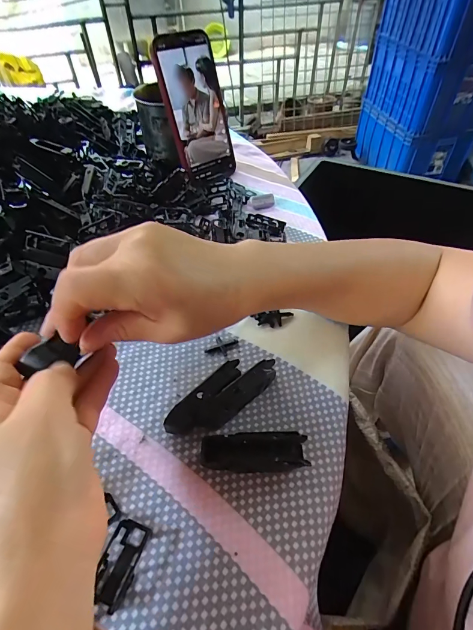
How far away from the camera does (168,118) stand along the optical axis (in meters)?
0.429

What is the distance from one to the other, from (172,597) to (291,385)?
145 mm

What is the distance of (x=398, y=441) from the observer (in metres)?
0.428

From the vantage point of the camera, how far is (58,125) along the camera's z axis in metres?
0.465

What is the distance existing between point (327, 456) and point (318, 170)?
779 mm

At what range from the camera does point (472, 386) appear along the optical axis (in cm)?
34.6

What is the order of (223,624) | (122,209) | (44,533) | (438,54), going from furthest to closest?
1. (438,54)
2. (122,209)
3. (223,624)
4. (44,533)

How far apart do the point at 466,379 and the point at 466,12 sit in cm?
208.4

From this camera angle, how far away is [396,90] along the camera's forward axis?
1.937 m

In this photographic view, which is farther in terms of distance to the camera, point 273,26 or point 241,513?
point 273,26

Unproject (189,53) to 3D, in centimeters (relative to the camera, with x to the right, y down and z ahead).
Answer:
(-5.4, -30.2, 40.7)

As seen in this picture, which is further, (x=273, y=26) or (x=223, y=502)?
(x=273, y=26)

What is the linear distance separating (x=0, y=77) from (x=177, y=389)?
8.024ft

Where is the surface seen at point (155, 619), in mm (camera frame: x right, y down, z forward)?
(-41, 153, 177)

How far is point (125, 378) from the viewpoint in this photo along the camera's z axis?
0.270m

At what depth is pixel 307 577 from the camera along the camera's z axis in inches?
7.43

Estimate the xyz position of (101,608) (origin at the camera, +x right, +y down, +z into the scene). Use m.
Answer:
(-0.069, 0.150, 0.181)

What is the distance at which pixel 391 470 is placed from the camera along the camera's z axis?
1.394 feet

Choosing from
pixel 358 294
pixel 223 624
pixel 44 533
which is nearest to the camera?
pixel 44 533

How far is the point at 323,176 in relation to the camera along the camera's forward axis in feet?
2.802

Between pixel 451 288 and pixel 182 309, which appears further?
pixel 451 288

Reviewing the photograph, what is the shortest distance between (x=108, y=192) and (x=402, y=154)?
2.153 meters

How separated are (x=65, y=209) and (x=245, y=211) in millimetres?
197
